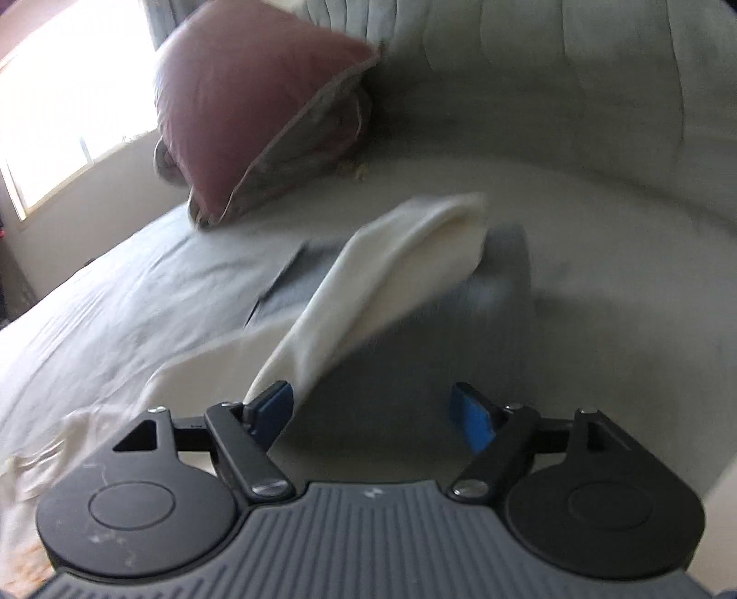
(1) Depth reading at point column 573, row 107?
A. 12.3 inches
B. 5.9 inches
Solution: A
(2) Can you tell if point column 287, row 132 is more than 10 inches away from the camera?
A. Yes
B. No
Solution: A
(3) How far would I have to move to get from point column 287, row 132 to point column 573, row 107 in a straight line?
A. 25.4 inches
B. 11.5 inches
C. 17.1 inches
Solution: C
(4) Do you think point column 231, row 192 or point column 116, row 359 is closer to the camera?
A. point column 116, row 359
B. point column 231, row 192
Solution: A
(5) What is the depth value of point column 526, row 69?
A. 94.8 inches
B. 13.2 inches
C. 25.5 inches
D. 49.2 inches
Solution: B
(6) Depth of point column 161, row 558 from the viewer?
A. 1.3 inches
B. 0.7 inches
C. 0.3 inches
D. 0.2 inches
Solution: A
